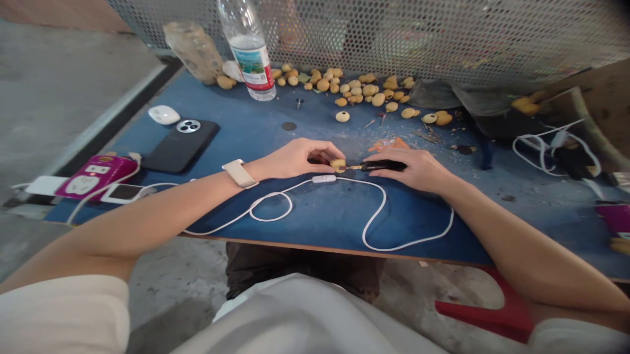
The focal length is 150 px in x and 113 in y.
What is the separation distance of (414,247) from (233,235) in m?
0.297

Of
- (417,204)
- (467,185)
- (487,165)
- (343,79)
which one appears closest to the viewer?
(467,185)

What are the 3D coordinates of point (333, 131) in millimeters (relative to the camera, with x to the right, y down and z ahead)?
(47, -143, 346)

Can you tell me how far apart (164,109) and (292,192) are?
0.354 metres

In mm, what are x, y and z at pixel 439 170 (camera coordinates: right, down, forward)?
(194, -18, 234)

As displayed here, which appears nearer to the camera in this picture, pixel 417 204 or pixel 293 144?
pixel 293 144

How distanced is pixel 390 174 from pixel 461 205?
4.67 inches

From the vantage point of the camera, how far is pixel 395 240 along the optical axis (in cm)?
25.3

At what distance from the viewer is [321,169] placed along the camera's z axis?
0.268m

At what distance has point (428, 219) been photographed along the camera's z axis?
0.275 meters

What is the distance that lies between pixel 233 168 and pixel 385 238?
0.282m

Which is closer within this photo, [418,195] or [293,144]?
[293,144]

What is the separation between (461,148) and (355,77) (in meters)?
0.366

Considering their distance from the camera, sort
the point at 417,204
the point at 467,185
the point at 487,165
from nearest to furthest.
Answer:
the point at 467,185 < the point at 417,204 < the point at 487,165

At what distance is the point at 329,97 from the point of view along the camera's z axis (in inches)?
15.51

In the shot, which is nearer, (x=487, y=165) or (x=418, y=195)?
(x=418, y=195)

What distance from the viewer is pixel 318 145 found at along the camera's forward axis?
24.4cm

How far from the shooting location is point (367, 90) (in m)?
0.380

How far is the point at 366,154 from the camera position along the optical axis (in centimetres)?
32.4

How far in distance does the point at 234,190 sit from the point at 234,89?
37.7 cm

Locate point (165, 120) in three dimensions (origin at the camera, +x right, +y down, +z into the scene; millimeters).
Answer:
(-301, -159, 315)

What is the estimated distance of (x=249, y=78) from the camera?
0.317m

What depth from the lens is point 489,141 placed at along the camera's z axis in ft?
1.126
